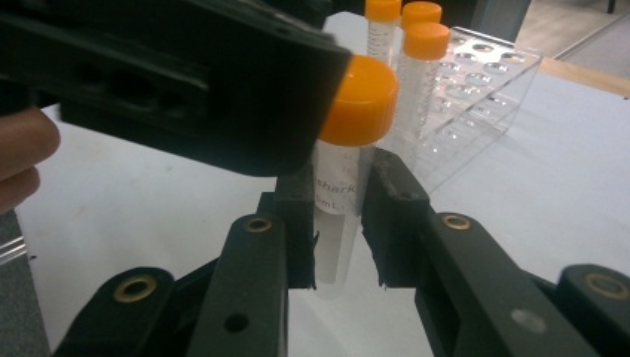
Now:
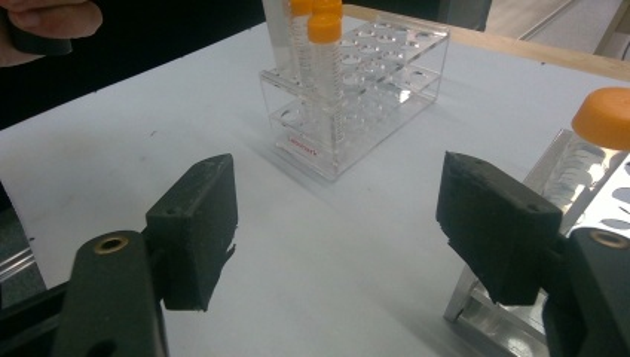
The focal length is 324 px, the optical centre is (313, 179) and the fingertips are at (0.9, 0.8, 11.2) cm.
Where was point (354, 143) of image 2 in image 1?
[424, 178]
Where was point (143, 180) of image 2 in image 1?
[166, 194]
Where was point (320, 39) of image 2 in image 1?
[420, 54]
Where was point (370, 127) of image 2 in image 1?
[441, 158]
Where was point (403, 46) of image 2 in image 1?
[487, 68]
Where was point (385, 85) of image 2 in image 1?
[464, 112]
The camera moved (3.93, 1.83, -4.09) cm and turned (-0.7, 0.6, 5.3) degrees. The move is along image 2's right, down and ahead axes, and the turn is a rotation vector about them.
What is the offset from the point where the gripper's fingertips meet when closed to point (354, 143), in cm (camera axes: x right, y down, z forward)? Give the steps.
In image 1: (424, 178)
Lens distortion: small
Corrected for the turn = (424, 178) rotated by (0.7, -0.6, -5.3) degrees = (420, 164)
Parallax in x = 420 - 354 = 66 px
Pixels from centre = 420 - 313 = 107 px
Depth = (focal length * move right - pixels from centre * move ahead) / parallax = (324 * 3.93 - 107 * (-4.09)) / 66 = (1273.32 - (-437.63)) / 66 = 1710.95 / 66 = 25.9 cm
Right of the camera = (x - centre x) * depth / focal length = (354 - 313) * 25.9 / 324 = 3.3 cm
Down from the camera = (y - centre y) * depth / focal length = (143 - 179) * 25.9 / 324 = -2.9 cm
Offset = (right, down, depth) - fingertips = (3.3, -2.9, 25.9) - (0.9, 0.8, 11.2) = (2.4, -3.7, 14.7) cm
Would closing now pinch that exact spot? no
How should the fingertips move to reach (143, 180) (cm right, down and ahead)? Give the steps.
In image 1: (166, 194)
Lens distortion: small
Corrected for the turn = (166, 194) rotated by (0.7, -0.6, -5.3) degrees = (164, 204)
Parallax in y = 204 - 180 = 24 px
Pixels from centre = 204 - 179 = 25 px
Depth = (focal length * move down - pixels from centre * move ahead) / parallax = (324 * 1.83 - 25 * (-4.09)) / 24 = (592.92 - (-102.25)) / 24 = 695.17 / 24 = 29.0 cm
Right of the camera ~ -15.4 cm
Down from the camera ~ 0.1 cm
Offset = (right, down, depth) - fingertips = (-15.4, 0.1, 29.0) - (0.9, 0.8, 11.2) = (-16.3, -0.7, 17.8) cm
Would closing now pinch that exact spot? no
